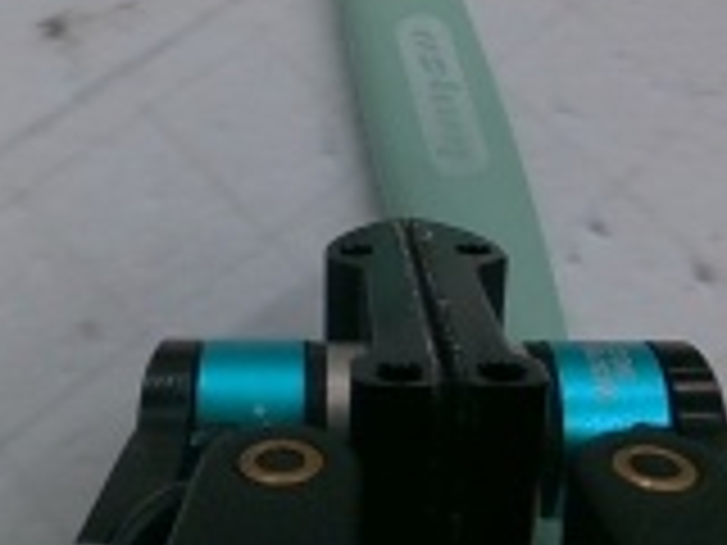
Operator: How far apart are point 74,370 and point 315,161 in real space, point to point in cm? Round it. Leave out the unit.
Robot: 4
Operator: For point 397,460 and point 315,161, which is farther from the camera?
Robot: point 315,161
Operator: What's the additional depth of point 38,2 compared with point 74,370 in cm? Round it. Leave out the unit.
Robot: 2
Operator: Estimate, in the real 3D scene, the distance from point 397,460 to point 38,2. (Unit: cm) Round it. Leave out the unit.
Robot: 9
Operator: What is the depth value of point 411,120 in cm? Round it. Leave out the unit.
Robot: 12
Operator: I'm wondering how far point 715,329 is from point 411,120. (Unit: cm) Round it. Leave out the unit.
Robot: 4
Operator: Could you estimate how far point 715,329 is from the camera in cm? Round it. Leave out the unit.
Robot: 12
